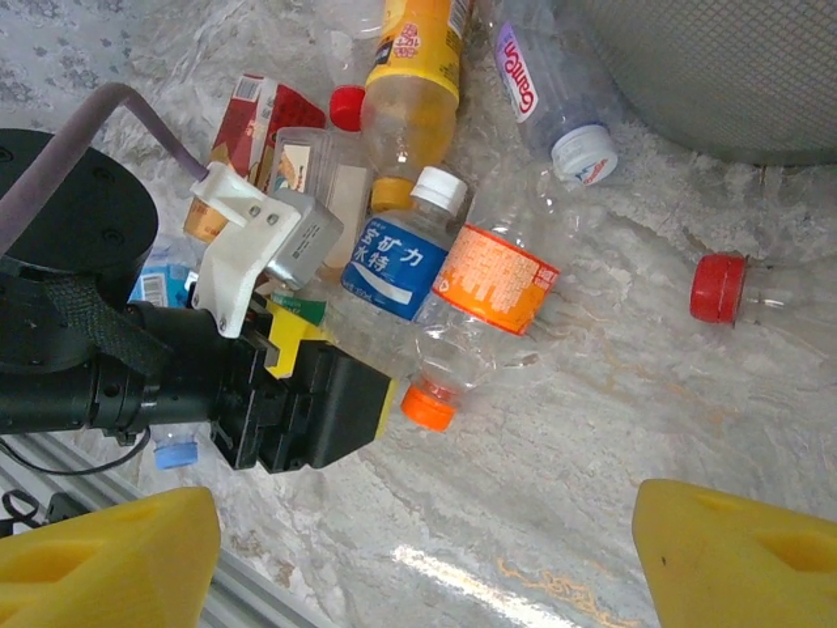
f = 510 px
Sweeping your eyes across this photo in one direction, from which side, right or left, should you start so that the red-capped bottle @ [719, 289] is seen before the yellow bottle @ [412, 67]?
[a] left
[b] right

b

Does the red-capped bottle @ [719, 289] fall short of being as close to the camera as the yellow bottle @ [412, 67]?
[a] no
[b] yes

a

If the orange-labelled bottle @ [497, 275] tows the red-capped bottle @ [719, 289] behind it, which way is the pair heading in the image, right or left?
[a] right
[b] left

b

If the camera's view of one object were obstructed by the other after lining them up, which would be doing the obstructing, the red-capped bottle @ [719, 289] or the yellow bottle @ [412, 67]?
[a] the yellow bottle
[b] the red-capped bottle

b

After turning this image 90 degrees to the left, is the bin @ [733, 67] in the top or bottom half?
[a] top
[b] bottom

a

